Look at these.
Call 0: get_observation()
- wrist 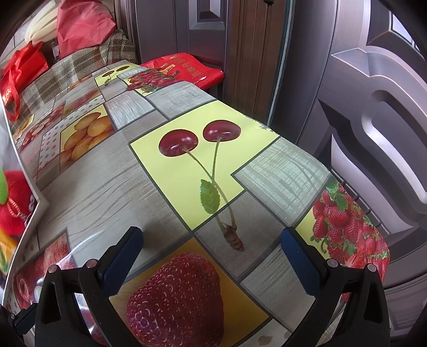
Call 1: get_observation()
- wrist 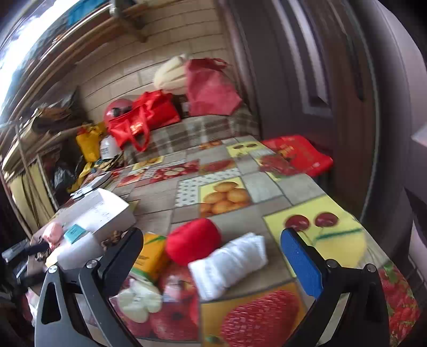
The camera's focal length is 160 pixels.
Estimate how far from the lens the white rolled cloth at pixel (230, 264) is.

0.144 m

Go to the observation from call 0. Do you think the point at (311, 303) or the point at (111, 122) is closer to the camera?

the point at (311, 303)

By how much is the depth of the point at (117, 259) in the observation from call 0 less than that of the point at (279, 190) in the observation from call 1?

0.221 m

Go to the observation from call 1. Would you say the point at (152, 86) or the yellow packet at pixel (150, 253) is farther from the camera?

the point at (152, 86)

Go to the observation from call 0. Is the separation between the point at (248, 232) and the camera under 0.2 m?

yep

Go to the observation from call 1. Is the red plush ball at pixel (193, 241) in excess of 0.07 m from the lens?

yep

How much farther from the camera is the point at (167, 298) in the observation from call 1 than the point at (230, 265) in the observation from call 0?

0.060 m

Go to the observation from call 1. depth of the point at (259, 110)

0.721 m

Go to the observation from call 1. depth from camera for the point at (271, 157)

0.429 m

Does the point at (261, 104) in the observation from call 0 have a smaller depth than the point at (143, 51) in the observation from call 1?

yep

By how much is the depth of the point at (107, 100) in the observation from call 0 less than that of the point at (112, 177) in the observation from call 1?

0.412 m

